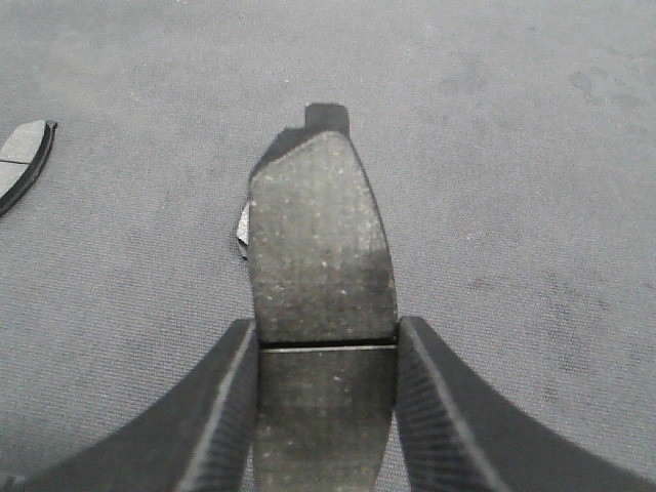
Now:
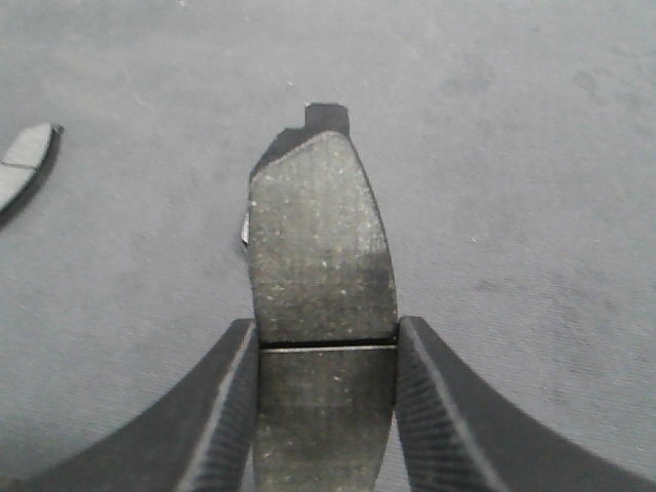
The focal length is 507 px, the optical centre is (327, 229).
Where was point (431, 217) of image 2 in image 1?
[425, 215]
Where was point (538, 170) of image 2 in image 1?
[533, 169]
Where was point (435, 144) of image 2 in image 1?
[430, 142]
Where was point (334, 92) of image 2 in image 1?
[330, 90]
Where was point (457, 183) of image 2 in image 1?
[452, 182]
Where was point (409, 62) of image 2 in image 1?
[405, 60]
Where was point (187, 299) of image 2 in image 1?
[180, 296]
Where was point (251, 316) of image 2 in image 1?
[249, 314]
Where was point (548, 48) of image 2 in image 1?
[544, 48]
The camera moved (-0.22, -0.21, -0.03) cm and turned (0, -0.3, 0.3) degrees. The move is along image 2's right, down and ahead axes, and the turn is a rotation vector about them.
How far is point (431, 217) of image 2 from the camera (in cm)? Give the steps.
Same point in image 1: (425, 215)
Lens distortion: small
Without the rotation = (425, 215) rotated by (0, 0.3, -0.3) degrees = (428, 214)
Parallax in x = 428 - 431 = -3 px, too small to triangulate
Estimated depth: about 39.2 cm
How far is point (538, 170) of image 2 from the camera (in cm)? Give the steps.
Same point in image 1: (533, 169)
Lens distortion: small
Without the rotation = (533, 169) rotated by (0, 0.3, -0.3) degrees = (536, 168)
Parallax in x = 536 - 538 = -2 px, too small to triangulate
Estimated depth: about 41.6 cm
